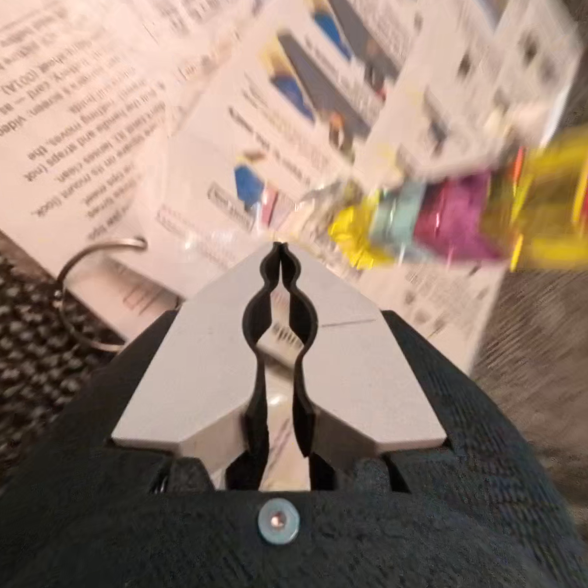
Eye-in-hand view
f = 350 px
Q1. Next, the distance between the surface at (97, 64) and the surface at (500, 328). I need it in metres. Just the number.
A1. 0.352

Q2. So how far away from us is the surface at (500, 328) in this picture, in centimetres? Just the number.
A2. 32.8

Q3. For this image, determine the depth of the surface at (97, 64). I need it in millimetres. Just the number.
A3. 145

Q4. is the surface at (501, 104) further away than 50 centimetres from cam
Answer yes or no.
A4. No

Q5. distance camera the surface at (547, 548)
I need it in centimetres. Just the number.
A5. 5.4

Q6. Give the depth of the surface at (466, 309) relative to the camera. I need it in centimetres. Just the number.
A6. 29.8

